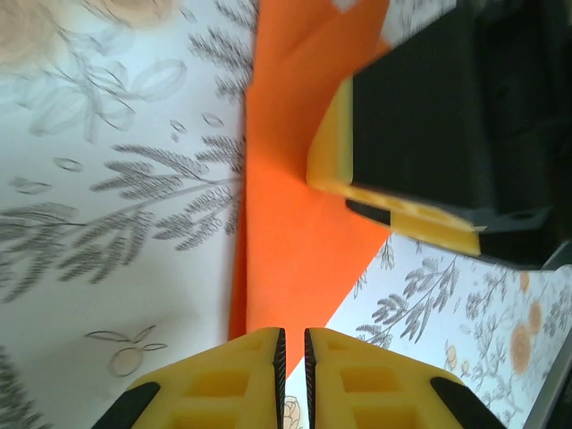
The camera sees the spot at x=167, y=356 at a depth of 10.8 centimeters.
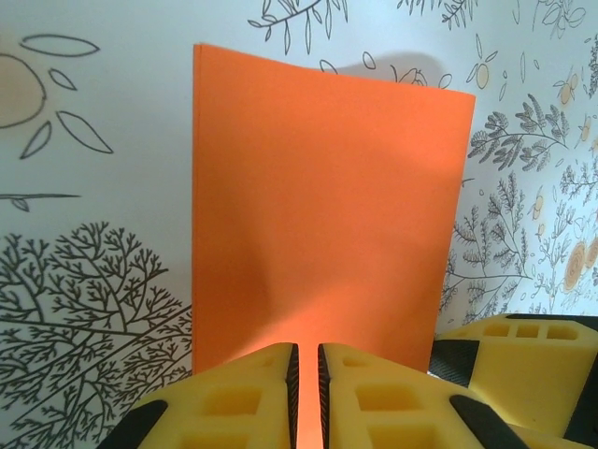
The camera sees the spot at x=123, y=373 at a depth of 8.1 centimeters.
